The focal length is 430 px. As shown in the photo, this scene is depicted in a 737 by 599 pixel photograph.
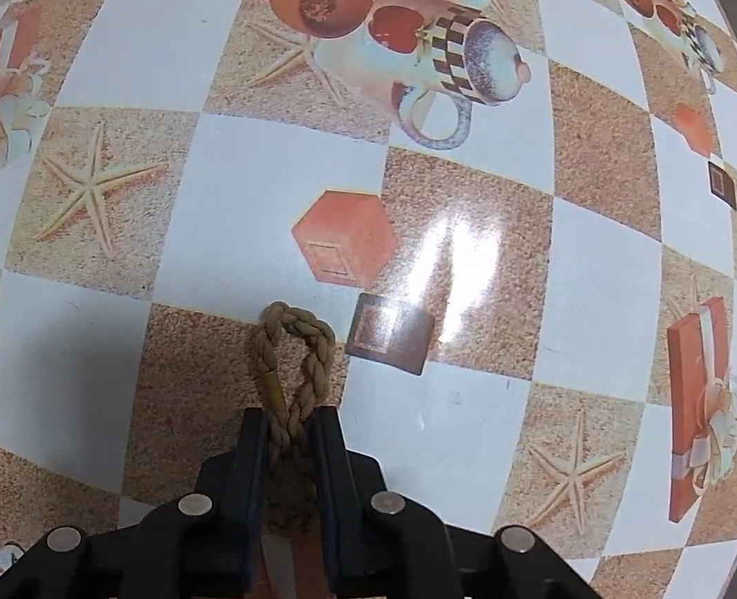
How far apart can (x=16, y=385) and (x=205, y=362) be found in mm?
73

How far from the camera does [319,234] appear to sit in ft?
0.43

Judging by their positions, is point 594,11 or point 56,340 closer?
point 56,340

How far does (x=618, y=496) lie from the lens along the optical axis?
0.14 metres

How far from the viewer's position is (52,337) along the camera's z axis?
0.11m

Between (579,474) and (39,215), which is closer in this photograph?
(39,215)

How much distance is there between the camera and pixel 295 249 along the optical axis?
13.0 cm

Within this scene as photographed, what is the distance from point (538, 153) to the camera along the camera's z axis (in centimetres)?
14.8

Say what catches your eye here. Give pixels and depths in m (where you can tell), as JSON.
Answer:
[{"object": "glossy checkered tablecloth", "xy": [102, 270], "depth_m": 0.119}, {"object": "tan braided rope bracelet", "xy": [295, 376]}]

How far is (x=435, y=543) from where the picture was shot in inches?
2.66

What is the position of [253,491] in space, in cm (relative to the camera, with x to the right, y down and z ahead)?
(-2.3, 4.0, 8.1)

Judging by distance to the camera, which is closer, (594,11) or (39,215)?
(39,215)

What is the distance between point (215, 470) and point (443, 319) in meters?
0.08

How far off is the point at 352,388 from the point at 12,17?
23.1 cm

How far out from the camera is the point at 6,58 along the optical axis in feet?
0.38

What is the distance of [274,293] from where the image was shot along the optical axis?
12.8 centimetres

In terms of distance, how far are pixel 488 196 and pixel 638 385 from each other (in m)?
0.10

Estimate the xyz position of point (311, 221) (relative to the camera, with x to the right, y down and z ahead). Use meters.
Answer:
(-0.018, -0.024, 0.132)
